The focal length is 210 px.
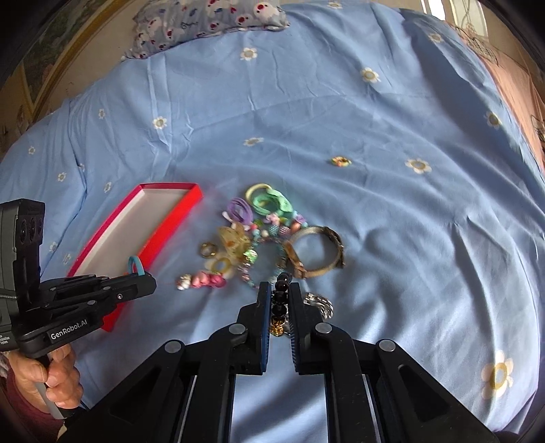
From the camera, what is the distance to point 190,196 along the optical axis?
32.8 cm

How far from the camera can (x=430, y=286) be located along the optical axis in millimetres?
147

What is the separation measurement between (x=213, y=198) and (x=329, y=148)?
0.223 metres

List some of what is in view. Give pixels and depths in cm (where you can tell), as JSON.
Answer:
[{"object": "tray", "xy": [159, 234], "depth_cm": 28.0}, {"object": "blue flowered bedsheet", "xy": [374, 222], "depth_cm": 21.4}, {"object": "teal hair tie", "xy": [134, 264]}, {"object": "gold watch", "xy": [316, 252], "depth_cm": 21.4}, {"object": "pillow", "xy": [204, 17]}, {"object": "small ring", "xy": [340, 161]}]

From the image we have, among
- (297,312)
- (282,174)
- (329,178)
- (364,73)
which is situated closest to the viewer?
(297,312)

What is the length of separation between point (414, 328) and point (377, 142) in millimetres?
331

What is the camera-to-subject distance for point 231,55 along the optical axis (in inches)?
16.41

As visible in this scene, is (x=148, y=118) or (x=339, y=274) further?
(x=148, y=118)

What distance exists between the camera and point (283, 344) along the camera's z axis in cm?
15.5

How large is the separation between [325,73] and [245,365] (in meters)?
0.565

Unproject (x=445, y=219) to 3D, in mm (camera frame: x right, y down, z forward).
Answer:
(197, -16, 187)

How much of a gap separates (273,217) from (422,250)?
177 millimetres

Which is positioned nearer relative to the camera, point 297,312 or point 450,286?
point 297,312

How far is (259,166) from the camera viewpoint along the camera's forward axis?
1.126ft

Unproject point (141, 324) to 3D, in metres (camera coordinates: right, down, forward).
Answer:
(-0.159, 0.106, 0.191)

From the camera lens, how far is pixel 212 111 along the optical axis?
485mm

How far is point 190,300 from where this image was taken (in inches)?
8.14

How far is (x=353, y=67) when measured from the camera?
14.32 inches
